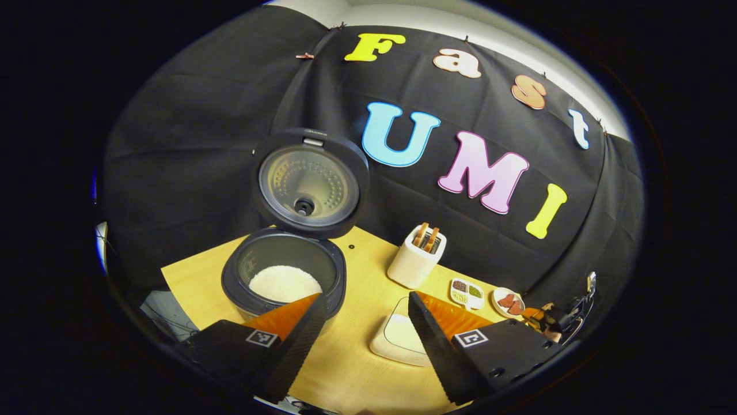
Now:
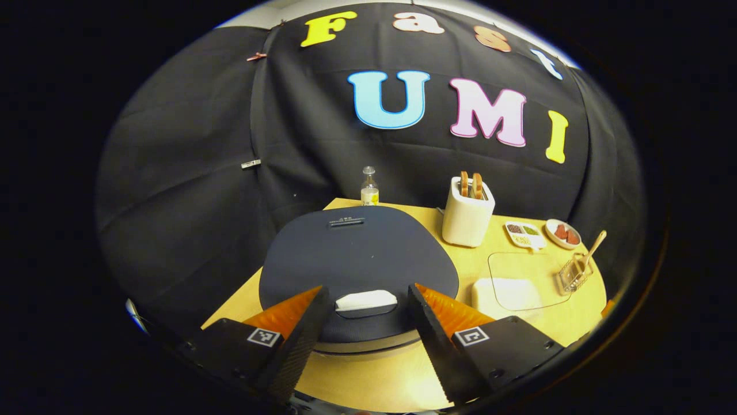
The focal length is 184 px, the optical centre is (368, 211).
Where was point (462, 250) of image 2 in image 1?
[397, 287]
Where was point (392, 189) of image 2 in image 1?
[369, 218]
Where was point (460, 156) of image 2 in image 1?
[439, 207]
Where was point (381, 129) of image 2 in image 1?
[377, 161]
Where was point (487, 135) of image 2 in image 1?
[471, 194]
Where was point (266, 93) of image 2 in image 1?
[299, 95]
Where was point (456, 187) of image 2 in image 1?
[413, 235]
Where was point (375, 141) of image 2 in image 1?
[369, 171]
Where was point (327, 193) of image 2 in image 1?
hidden
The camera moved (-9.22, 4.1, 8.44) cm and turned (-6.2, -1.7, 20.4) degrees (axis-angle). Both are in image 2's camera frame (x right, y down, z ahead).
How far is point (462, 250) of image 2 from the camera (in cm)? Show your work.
Match in image 1: (397, 287)
Lens distortion: too large to triangulate
Depth by eye ~ 46.6 cm
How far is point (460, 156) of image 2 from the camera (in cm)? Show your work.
Match in image 1: (439, 207)
Lens distortion: too large to triangulate
Depth by eye ~ 64.9 cm
